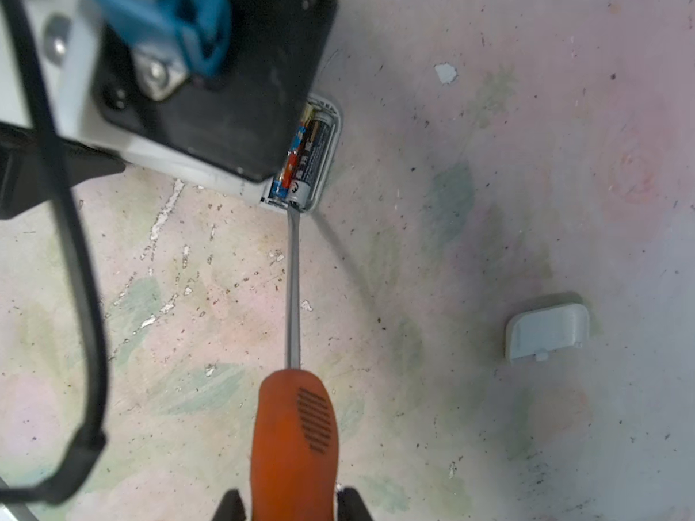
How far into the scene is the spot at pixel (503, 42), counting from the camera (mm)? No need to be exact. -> It's about 234 millimeters away.
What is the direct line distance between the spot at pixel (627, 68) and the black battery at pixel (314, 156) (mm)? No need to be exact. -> Close to 197 millimeters.
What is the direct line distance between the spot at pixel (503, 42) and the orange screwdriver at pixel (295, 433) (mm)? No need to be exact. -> Roughly 228 millimeters.
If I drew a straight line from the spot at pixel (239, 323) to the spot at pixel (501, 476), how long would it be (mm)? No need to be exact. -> Around 211 millimeters, point to point.
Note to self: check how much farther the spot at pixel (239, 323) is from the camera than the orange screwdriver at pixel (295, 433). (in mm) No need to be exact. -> The spot at pixel (239, 323) sits 119 millimeters further back.
